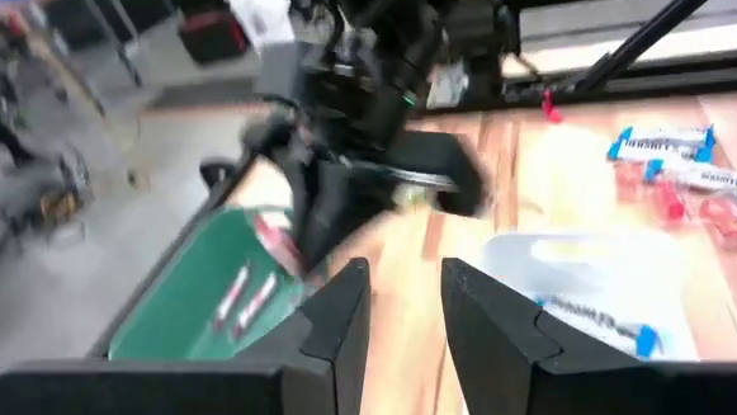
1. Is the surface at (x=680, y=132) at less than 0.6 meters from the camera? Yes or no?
Yes.
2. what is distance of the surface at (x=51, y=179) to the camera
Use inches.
Approx. 110.6 inches.
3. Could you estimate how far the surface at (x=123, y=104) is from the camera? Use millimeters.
Approx. 3773 millimeters.
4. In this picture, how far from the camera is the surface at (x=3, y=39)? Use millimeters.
Approx. 3726 millimeters.
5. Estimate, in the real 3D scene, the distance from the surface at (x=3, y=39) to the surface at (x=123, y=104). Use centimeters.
Approx. 123.5 centimeters.
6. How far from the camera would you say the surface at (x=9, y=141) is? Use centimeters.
Approx. 297.3 centimeters.
